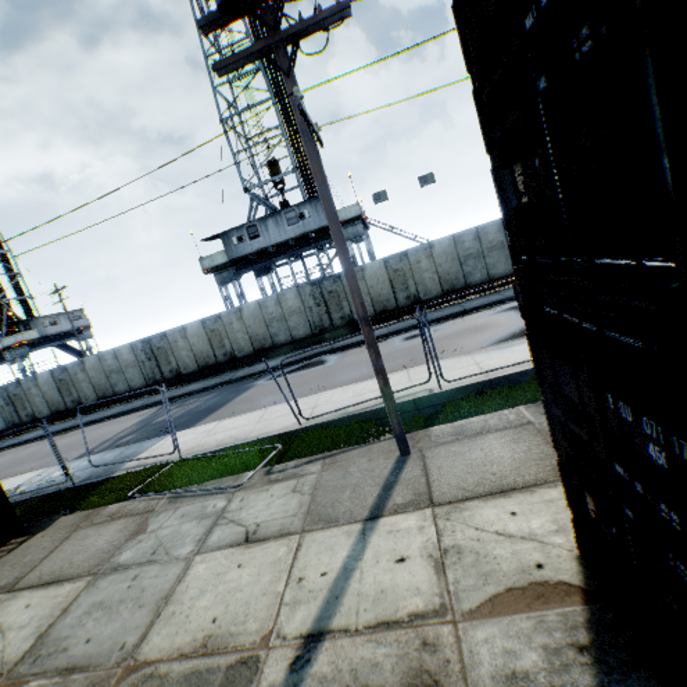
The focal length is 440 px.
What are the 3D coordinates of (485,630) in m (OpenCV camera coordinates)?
(1.35, 2.77, 4.26)

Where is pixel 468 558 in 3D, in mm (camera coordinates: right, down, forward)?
(1462, 2561, 5270)

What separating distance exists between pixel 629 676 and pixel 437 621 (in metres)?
1.62

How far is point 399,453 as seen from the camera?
337 inches

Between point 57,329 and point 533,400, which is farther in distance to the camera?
point 57,329

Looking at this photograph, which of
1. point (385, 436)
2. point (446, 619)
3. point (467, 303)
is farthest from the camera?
point (467, 303)

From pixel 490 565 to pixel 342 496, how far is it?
302 cm

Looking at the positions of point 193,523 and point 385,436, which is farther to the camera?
point 385,436

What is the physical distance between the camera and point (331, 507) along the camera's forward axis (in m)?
7.31

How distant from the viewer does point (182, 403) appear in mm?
21687

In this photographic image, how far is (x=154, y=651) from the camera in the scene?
16.9 ft

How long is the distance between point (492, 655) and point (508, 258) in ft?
71.9

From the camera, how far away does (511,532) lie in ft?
18.1

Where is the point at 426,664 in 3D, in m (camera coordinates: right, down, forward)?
(0.76, 2.99, 4.07)

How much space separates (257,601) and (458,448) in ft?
14.0

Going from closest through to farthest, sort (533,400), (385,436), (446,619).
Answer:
(446,619), (533,400), (385,436)

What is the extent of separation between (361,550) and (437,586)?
130 centimetres

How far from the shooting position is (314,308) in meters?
24.9

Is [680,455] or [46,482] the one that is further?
[46,482]

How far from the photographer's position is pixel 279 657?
15.0ft

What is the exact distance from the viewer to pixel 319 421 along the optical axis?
11.8m

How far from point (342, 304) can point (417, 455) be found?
17.1 m

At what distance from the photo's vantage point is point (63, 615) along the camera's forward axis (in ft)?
21.0
